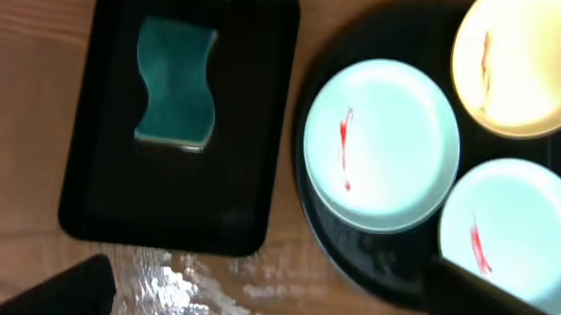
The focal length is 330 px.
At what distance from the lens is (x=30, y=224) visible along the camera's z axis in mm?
304

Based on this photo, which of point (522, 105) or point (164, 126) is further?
point (522, 105)

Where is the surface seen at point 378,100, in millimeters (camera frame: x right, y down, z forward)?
(111, -65, 374)

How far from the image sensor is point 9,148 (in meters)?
0.301

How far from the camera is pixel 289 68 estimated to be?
1.113ft

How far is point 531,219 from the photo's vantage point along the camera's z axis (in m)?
0.404

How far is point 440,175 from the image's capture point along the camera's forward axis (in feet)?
1.253

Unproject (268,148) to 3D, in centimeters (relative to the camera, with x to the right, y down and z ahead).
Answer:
(-1.3, -1.0, 35.0)

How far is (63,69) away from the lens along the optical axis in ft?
1.022

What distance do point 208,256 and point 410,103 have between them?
28.5cm

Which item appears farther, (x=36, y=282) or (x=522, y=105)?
(x=522, y=105)

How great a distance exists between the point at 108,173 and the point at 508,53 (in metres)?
0.471

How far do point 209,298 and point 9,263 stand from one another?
19.5 cm

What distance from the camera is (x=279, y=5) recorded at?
34.7 cm

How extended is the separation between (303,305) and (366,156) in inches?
7.11

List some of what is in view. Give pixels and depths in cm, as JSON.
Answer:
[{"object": "green sponge", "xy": [177, 83], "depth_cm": 30.6}]

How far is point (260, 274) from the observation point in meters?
0.351
